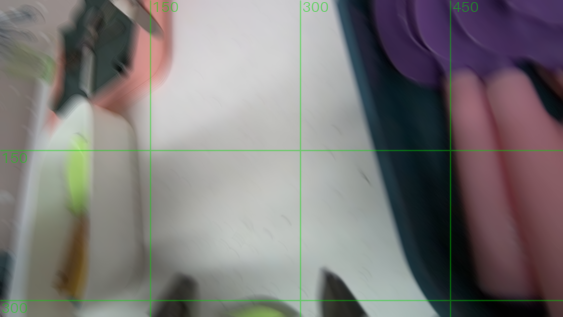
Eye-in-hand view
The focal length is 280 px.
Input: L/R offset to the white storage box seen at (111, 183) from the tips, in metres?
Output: Left by 0.168 m.
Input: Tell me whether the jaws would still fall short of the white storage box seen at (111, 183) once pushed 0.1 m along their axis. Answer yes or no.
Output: Yes.
